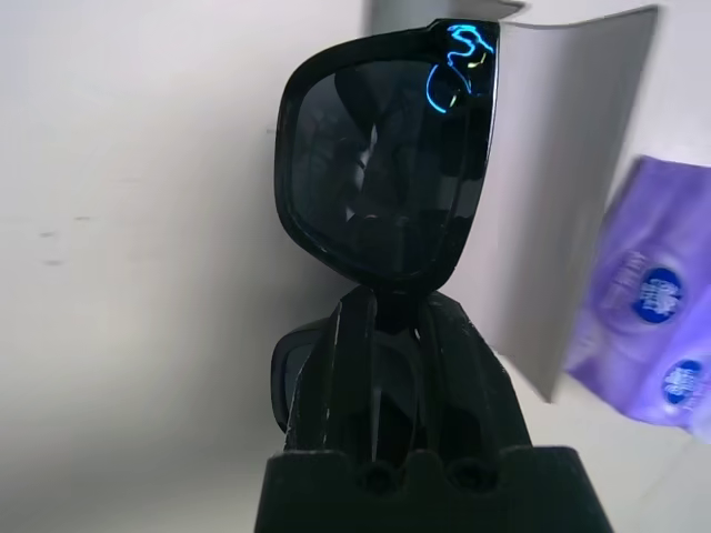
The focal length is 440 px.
At what distance from the camera does the spot at (x=363, y=89) appear, in cm? Round it. Don't use digits.
eleven centimetres
Depth reading at the spot at (x=203, y=183), in cm? Round it. Don't use digits.
sixteen centimetres
Measure the straight-line distance from the spot at (x=316, y=261) to the spot at (x=203, y=183). (Unit: cm) Round it. Don't use digits.
six centimetres
From where the camera stands, is the spot at (x=446, y=102) or the spot at (x=61, y=411) closer?
the spot at (x=446, y=102)
Is it the spot at (x=316, y=261) or the spot at (x=202, y=166) that's closer to the camera?
the spot at (x=202, y=166)
